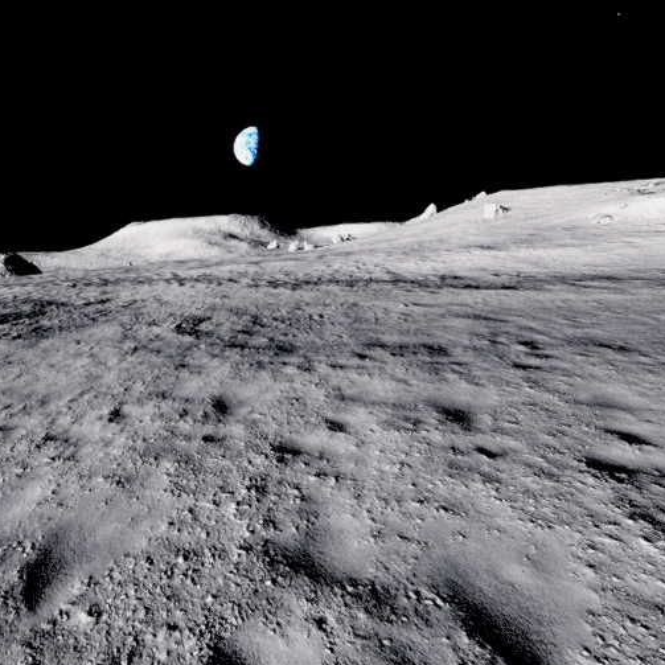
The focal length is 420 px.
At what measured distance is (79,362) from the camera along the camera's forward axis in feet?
39.0

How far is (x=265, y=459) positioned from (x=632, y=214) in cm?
4874

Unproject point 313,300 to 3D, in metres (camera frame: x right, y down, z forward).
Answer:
(-0.99, -1.68, 21.57)

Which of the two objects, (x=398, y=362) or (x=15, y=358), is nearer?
(x=398, y=362)

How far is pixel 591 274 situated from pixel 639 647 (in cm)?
2572

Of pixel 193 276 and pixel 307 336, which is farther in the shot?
pixel 193 276

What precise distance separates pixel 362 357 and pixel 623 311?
974 centimetres

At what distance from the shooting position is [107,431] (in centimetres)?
723

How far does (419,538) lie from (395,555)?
0.35 metres

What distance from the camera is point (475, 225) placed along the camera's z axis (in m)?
62.4

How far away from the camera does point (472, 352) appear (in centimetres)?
1079

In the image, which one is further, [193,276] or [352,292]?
[193,276]

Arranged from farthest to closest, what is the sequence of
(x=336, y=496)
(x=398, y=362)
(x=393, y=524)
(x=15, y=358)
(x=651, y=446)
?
(x=15, y=358) > (x=398, y=362) > (x=651, y=446) > (x=336, y=496) > (x=393, y=524)

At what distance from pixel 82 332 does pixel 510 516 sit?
16.9m

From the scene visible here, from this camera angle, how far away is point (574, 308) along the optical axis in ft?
50.9

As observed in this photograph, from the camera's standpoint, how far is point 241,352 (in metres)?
12.0

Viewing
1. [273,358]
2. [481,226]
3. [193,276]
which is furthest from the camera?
[481,226]

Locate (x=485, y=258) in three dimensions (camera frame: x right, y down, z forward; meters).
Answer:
(12.84, -6.34, 35.95)

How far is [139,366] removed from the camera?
11123 mm

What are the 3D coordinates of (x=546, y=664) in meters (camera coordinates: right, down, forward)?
(1.45, 2.24, 3.17)

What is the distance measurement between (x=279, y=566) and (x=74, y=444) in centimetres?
455

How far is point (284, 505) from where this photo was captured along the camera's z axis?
16.5ft

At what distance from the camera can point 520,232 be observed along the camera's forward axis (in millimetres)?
48015
